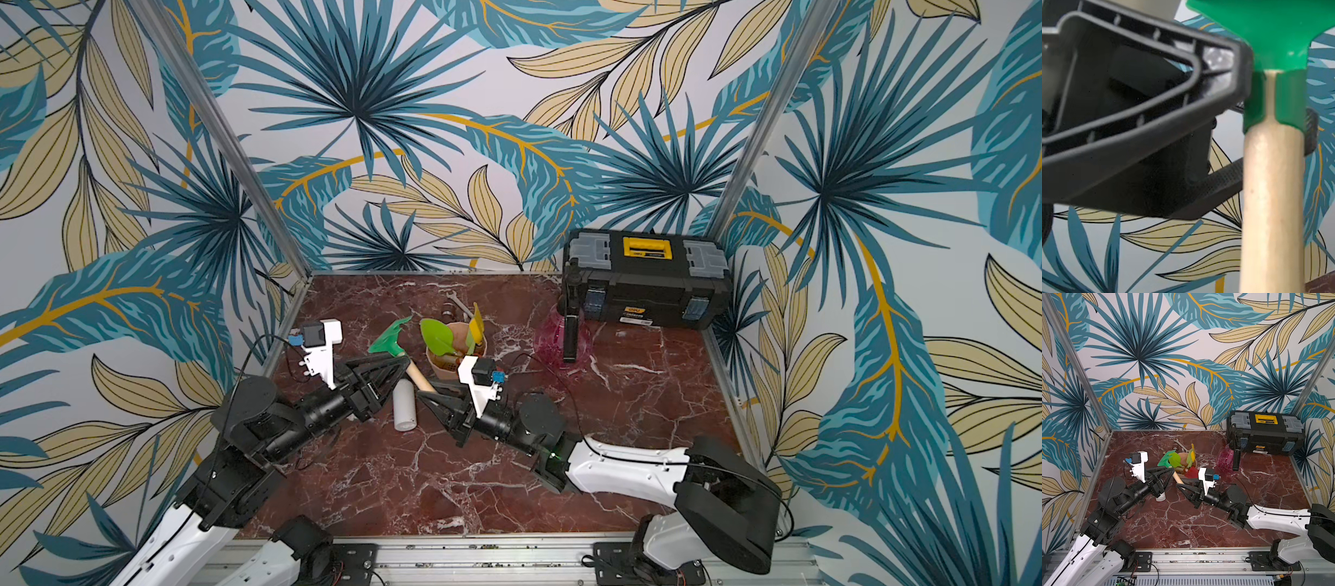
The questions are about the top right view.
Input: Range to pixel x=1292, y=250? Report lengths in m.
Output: 0.084 m
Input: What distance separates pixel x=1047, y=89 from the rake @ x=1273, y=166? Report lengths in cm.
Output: 7.7 cm
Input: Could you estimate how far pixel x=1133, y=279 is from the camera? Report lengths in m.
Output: 0.644 m
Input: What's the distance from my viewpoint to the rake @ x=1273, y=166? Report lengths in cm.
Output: 9.0 cm
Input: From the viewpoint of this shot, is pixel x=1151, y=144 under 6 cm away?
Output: no
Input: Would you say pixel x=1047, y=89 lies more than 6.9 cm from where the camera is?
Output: yes
